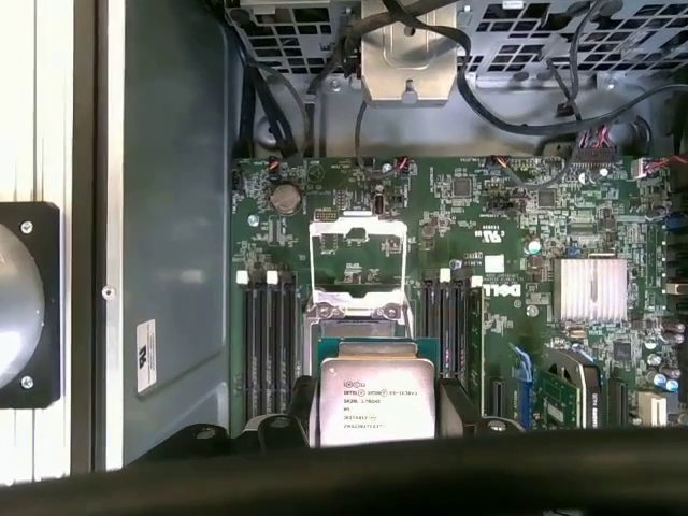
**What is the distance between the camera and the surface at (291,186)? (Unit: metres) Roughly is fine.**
Along the camera's viewing axis, the surface at (291,186) is 0.29 m out.

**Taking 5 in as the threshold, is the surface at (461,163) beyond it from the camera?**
yes

